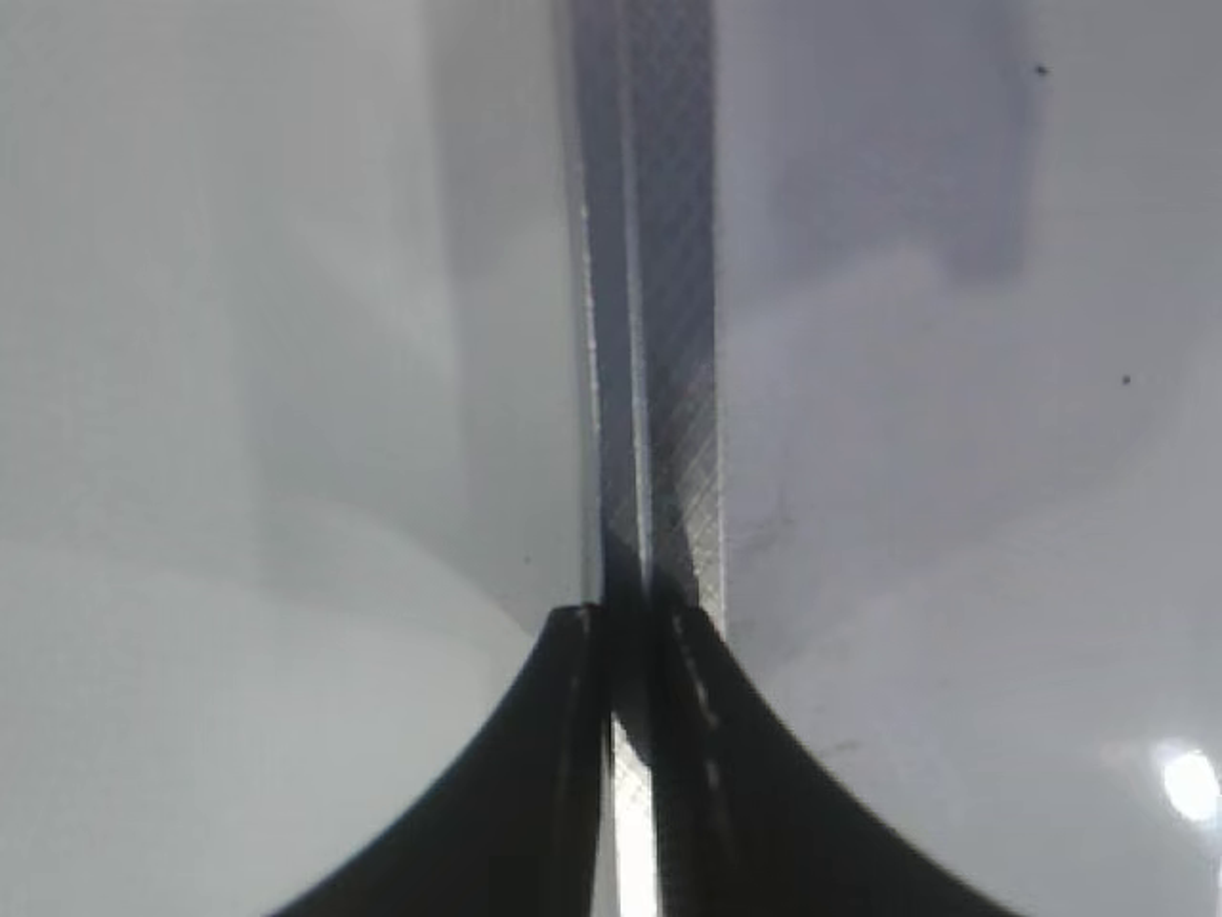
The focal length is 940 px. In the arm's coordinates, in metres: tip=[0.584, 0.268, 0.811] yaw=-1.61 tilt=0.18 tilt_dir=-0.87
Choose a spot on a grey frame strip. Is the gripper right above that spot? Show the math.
Grey frame strip: pixel (653, 308)
Where the gripper would land: (621, 662)
Error right in the picture ≈ 0.003 m
Error up in the picture ≈ 0.049 m
Picture right, in the arm's axes = (cos(yaw), sin(yaw)) = (cos(-1.61), sin(-1.61)) = (-0.039, -0.999)
Picture up, in the arm's axes = (-sin(yaw), cos(yaw)) = (0.999, -0.039)
Move = error right × picture right + error up × picture up = 0.003 × (-0.039, -0.999) + 0.049 × (0.999, -0.039) = (0.049, -0.005) m
Goal = tip + move = (0.584, 0.268) + (0.049, -0.005) = (0.633, 0.263) m
Length of the move = √(0.049² + (-0.005)²) = 0.049 m
Lined up (within 0.02 m)? 0.049 ≥ 0.02, so no
